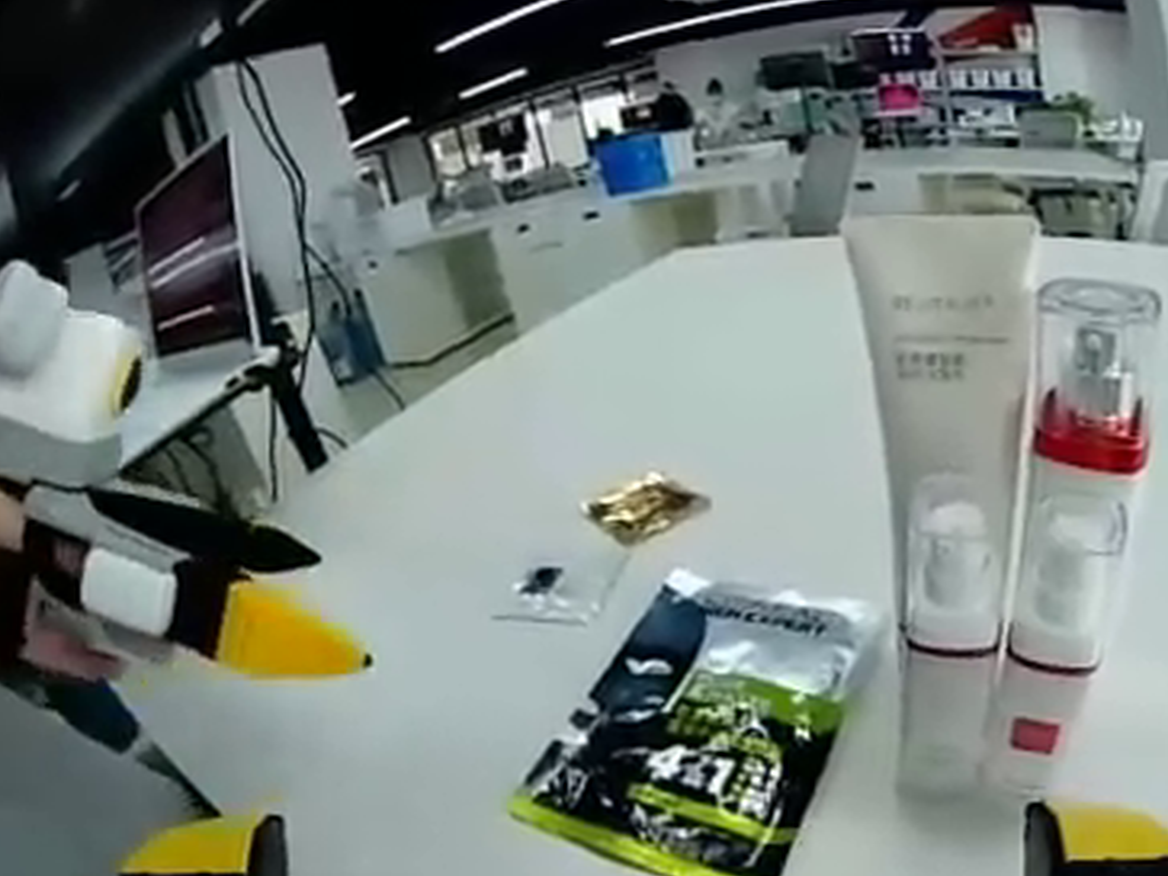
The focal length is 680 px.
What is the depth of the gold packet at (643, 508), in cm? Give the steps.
Actual size ≈ 6.1 cm
Edges: (602, 526), (687, 489)
Apparent size = √((687 − 602)² + (526 − 489)²) = 93 px
Depth = focal length × actual size ÷ apparent size = 680 × 6.1 ÷ 93 = 44.6 cm
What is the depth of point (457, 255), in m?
3.499
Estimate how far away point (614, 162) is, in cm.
258.4
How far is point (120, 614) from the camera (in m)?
0.164
